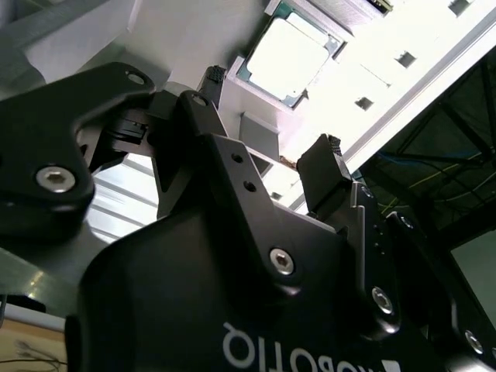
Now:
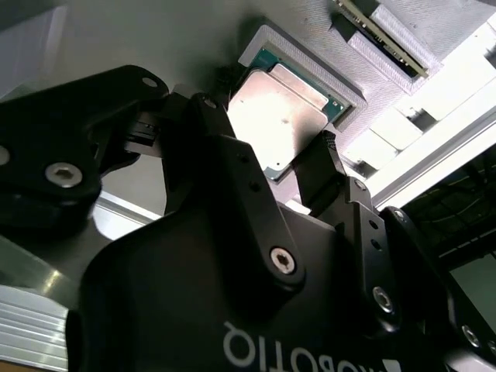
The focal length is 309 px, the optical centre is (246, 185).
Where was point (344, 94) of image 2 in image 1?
[339, 32]
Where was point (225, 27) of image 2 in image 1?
out of view
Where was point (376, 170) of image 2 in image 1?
[372, 103]
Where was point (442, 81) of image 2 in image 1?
[413, 22]
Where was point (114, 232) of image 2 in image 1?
hidden
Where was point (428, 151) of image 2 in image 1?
[408, 81]
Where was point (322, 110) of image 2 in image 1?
[324, 46]
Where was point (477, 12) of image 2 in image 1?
out of view
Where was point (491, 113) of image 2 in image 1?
[453, 46]
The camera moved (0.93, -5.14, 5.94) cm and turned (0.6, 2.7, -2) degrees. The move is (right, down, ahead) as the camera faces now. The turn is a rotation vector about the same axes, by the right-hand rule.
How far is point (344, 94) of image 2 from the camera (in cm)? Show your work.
Same point in image 1: (339, 32)
Lens distortion: small
Corrected for the turn = (339, 32) rotated by (-0.6, -2.7, 2) degrees = (328, 41)
Shift in y = 41 - 94 = -53 px
Pixels from centre = 41 - 185 = -144 px
Depth = (focal length * move down - pixels from centre * move ahead) / shift = (309 * (-5.14) - (-144) * 5.94) / (-53) = (-1588.26 - (-855.36)) / (-53) = -732.9 / (-53) = 13.8 cm
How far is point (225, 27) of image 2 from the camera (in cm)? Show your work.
Same point in image 1: out of view, so can't triangulate
Depth by eye ≈ 12.7 cm
